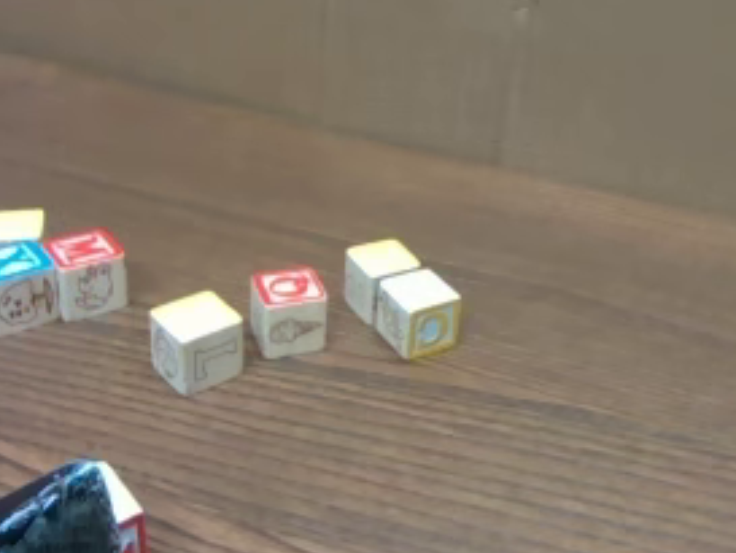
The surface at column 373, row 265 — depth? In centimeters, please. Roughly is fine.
46 centimeters
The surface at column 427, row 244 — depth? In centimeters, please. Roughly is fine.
54 centimeters
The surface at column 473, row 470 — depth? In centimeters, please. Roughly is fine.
38 centimeters
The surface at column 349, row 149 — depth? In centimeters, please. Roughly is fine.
66 centimeters
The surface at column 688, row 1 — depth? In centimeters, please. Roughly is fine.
54 centimeters
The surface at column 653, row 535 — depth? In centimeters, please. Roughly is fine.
34 centimeters
